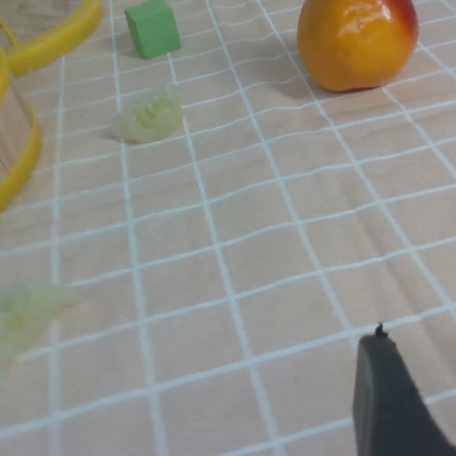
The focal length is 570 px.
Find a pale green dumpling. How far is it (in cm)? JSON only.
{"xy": [147, 121], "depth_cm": 40.6}
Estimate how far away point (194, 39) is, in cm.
51.8
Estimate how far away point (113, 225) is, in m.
0.357
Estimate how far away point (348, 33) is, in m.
0.373
